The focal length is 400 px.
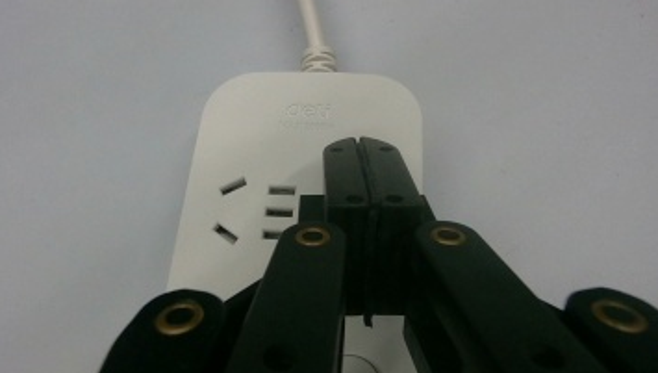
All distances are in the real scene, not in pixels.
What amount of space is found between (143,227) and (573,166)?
159 mm

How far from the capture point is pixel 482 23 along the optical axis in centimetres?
17.0

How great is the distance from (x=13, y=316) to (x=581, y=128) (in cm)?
21.8

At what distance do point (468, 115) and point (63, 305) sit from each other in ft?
0.540

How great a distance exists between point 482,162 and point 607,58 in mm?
69

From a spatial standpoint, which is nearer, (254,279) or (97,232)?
(254,279)

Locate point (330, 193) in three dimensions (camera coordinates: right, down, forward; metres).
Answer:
(0.000, 0.002, 0.086)

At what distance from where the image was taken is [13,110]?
0.176 metres

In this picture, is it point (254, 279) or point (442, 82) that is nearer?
point (254, 279)

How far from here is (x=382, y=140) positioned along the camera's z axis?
0.395 feet

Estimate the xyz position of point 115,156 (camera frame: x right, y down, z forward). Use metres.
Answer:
(-0.086, -0.012, 0.162)

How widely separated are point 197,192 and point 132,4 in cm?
12.6

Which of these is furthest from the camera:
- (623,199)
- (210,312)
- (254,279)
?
(623,199)

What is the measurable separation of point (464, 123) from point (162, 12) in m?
0.146

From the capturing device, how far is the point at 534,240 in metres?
0.137

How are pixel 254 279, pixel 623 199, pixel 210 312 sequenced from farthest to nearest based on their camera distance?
pixel 623 199, pixel 254 279, pixel 210 312

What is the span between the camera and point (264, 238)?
0.380 ft

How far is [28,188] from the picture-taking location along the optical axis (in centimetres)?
16.1

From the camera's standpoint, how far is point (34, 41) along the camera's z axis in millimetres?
190

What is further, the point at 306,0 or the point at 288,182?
the point at 306,0

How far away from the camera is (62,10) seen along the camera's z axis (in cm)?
19.5

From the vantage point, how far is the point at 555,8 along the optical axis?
169 millimetres

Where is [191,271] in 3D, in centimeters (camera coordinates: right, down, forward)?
(-3.8, 2.4, 11.2)
